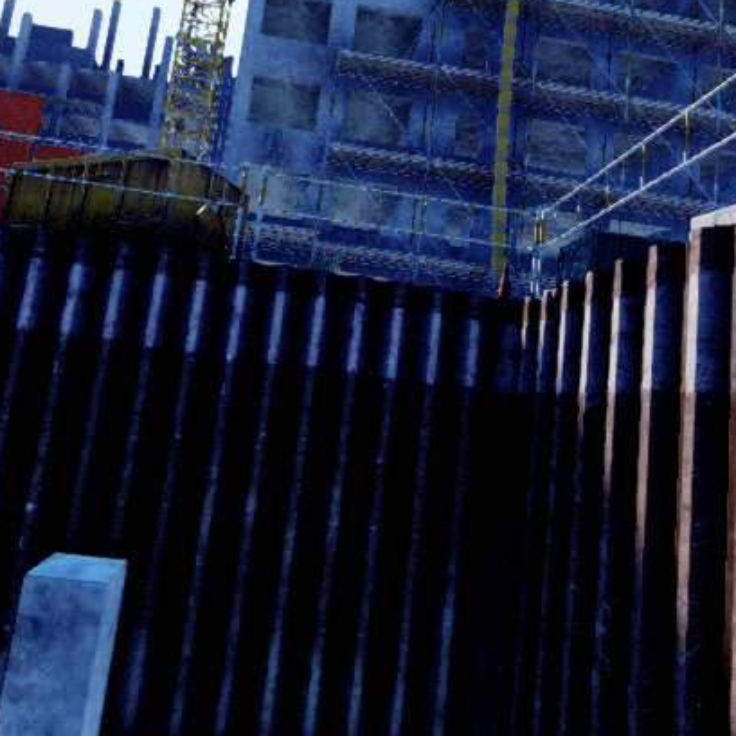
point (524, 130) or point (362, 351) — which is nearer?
point (362, 351)

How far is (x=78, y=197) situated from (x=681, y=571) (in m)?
8.91

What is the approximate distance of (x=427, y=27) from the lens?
962 inches

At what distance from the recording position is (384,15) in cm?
2528

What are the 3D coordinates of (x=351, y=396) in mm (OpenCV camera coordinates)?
(-228, 321, 7168)

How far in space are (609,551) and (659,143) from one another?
26340 millimetres

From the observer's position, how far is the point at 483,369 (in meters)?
7.60

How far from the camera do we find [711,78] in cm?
2817

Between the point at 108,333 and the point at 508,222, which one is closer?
the point at 108,333

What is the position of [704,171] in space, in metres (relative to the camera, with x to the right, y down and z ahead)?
(16.80, -10.02, 29.59)

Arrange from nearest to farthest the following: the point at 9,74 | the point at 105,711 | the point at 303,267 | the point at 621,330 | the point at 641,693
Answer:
the point at 641,693 → the point at 621,330 → the point at 105,711 → the point at 303,267 → the point at 9,74

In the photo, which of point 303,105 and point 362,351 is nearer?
point 362,351

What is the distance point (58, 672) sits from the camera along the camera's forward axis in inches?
168

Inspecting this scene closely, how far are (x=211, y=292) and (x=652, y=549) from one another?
527 centimetres

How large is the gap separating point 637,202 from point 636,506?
22982mm

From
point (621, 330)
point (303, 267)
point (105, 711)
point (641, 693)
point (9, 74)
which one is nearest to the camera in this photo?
point (641, 693)

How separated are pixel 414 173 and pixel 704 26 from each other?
13982 mm

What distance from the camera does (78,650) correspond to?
14.1ft

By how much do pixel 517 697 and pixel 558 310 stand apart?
13.9 ft

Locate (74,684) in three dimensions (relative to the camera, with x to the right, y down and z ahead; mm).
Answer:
(-2171, 2303, 4289)

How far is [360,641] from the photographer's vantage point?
705 centimetres

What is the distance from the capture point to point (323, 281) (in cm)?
718

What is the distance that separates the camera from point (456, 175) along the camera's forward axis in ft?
77.3
